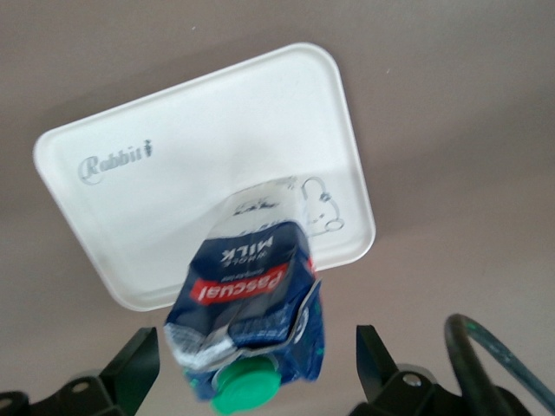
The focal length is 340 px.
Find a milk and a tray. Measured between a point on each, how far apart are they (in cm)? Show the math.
Milk: at (251, 321), depth: about 16.0 cm
Tray: at (130, 191), depth: about 34.5 cm
Offset in the image plane: about 15.8 cm
Depth offset = 34.5 - 16.0 = 18.5 cm
Distance = sqrt(offset in the image plane^2 + depth offset^2) = sqrt(15.8^2 + 18.5^2) = 24.3 cm
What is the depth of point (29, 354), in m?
0.447
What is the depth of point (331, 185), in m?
0.331
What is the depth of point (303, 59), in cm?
28.8
